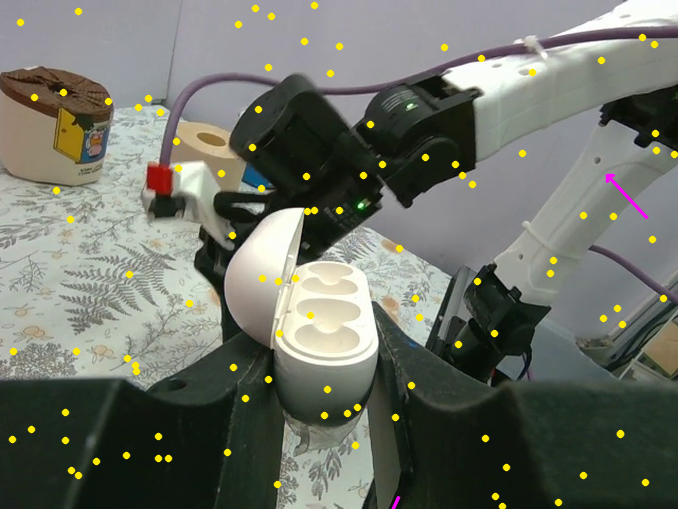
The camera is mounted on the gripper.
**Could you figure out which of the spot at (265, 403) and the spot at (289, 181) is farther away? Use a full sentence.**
Looking at the spot at (265, 403) and the spot at (289, 181), the one further back is the spot at (289, 181).

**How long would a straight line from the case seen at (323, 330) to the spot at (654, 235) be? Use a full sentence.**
In the real scene, the case seen at (323, 330) and the spot at (654, 235) are separated by 76 cm, point to point.

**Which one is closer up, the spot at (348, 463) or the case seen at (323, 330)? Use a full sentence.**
Measured from the camera, the closer of the spot at (348, 463) and the case seen at (323, 330) is the case seen at (323, 330).

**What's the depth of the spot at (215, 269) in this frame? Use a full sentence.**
The spot at (215, 269) sits 32 cm from the camera.

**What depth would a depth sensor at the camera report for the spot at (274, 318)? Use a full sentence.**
Relative to the camera, the spot at (274, 318) sits at a depth of 10 cm.

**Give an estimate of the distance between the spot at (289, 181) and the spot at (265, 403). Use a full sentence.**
The vector from the spot at (289, 181) to the spot at (265, 403) has a length of 22 cm.

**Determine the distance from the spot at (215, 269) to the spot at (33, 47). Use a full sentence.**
The distance from the spot at (215, 269) to the spot at (33, 47) is 59 cm.

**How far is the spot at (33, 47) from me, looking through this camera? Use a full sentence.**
Measured from the camera, the spot at (33, 47) is 63 cm away.

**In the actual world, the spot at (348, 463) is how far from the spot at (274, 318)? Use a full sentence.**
The actual distance between the spot at (348, 463) and the spot at (274, 318) is close to 33 cm.

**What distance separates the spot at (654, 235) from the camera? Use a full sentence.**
Along the camera's viewing axis, the spot at (654, 235) is 66 cm out.

